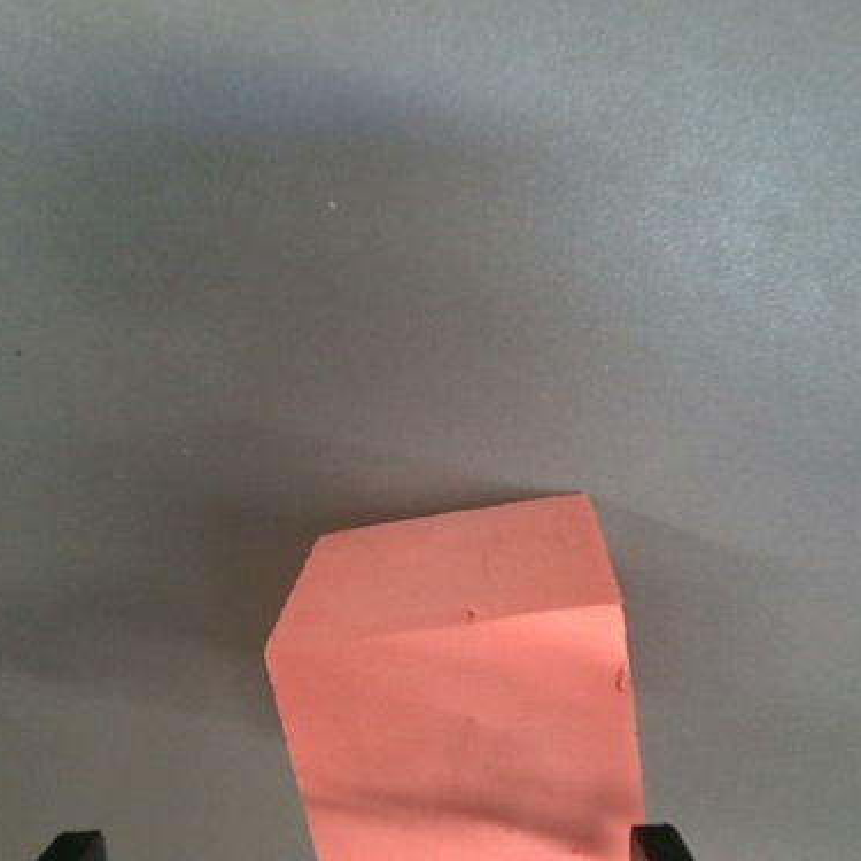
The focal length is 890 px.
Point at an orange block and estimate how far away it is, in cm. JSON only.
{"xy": [448, 650], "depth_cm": 15.1}
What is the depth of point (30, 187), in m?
0.187
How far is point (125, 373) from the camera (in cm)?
19.9
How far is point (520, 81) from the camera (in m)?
0.175
